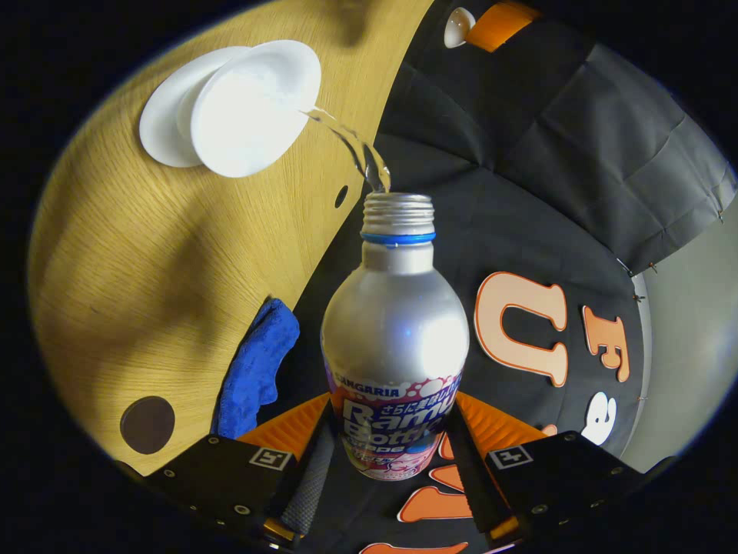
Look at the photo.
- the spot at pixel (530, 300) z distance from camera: 48.2 centimeters
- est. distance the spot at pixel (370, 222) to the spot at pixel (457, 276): 45.3 centimeters
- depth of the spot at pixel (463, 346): 8.4 centimeters
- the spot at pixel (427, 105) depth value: 56.5 centimeters
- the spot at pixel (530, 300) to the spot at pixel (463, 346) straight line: 52.3 centimeters
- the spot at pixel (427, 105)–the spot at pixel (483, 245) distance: 52.9 centimeters
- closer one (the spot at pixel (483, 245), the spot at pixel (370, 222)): the spot at pixel (370, 222)
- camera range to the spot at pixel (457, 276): 49.6 centimeters
